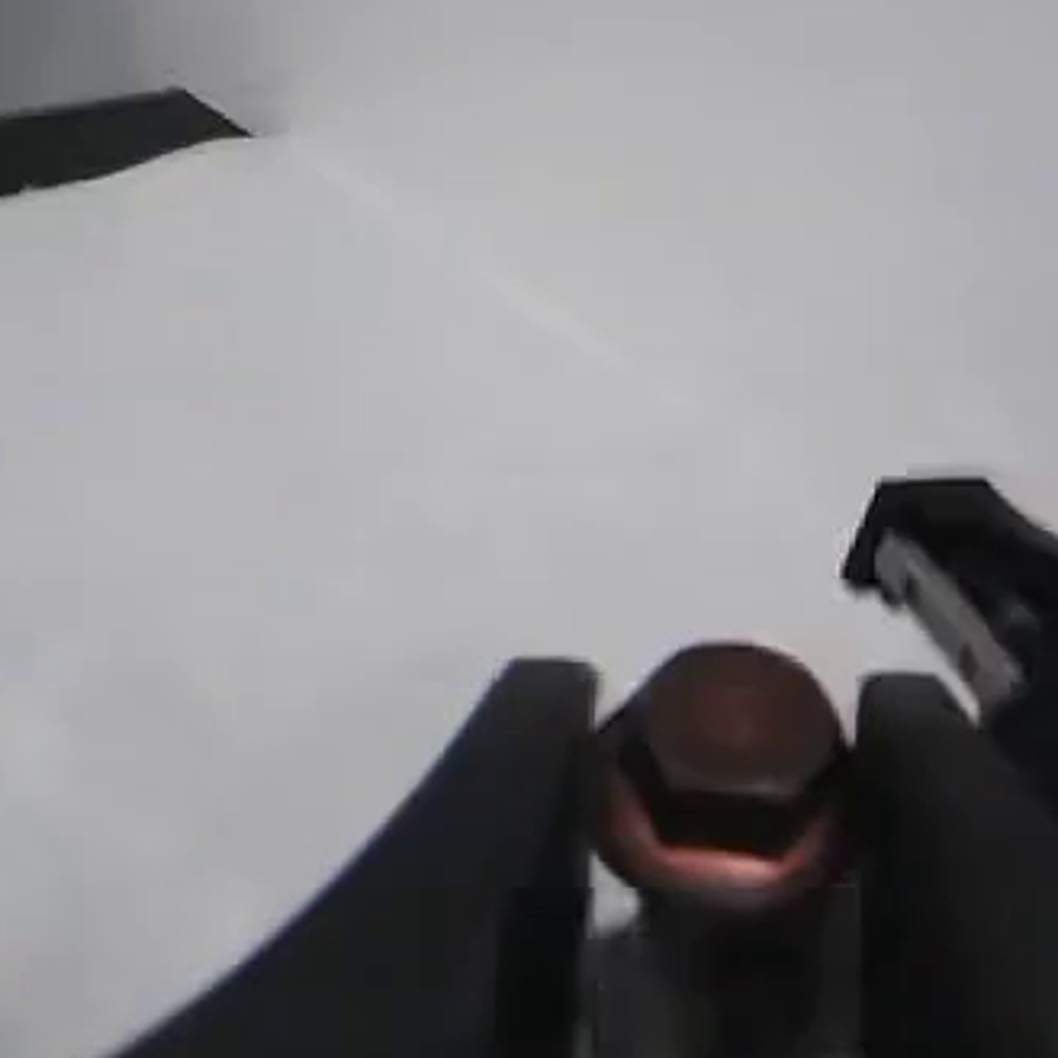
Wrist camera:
Q: What distance separates the rust-coloured bolt from the camera?
[A] 4.3 centimetres
[B] 6.8 centimetres
[C] 10.5 centimetres
A: C
Q: For the rust-coloured bolt, is its width over 4 centimetres?
[A] Yes
[B] No
A: B
